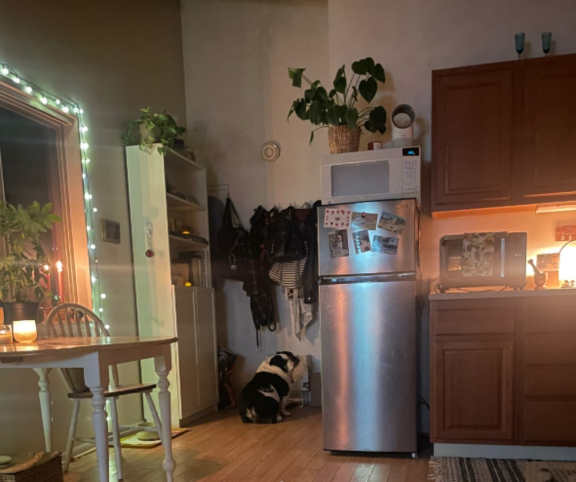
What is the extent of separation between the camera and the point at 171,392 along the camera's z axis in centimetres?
300

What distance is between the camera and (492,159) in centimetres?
246

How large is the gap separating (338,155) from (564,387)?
5.54 feet

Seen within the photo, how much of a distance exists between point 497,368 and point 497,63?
1.63m

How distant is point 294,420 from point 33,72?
272 centimetres

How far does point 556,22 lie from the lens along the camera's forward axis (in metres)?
2.62

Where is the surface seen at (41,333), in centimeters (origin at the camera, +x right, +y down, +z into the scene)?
(-115, 43, 206)

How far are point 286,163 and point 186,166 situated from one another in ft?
2.86

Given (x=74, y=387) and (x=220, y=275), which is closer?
(x=74, y=387)

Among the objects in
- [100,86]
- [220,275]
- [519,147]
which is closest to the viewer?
[519,147]

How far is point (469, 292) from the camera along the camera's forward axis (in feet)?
7.43

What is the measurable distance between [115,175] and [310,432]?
2.15m

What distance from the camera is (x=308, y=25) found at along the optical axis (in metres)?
3.82

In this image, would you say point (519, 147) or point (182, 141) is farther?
point (182, 141)

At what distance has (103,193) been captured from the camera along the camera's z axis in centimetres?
288

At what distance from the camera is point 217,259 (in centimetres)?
384

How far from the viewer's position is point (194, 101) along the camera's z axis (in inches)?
162

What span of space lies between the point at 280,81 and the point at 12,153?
90.7 inches

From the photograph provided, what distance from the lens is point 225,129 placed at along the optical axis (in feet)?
13.3

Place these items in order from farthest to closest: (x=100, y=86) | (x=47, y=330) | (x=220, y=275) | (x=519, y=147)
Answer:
(x=220, y=275) → (x=100, y=86) → (x=519, y=147) → (x=47, y=330)

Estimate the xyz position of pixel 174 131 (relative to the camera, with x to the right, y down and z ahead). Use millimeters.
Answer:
(-793, -765, 3076)

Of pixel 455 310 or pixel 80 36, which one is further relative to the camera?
pixel 80 36

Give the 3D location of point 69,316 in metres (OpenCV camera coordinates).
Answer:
(-1.11, 0.39, 2.25)
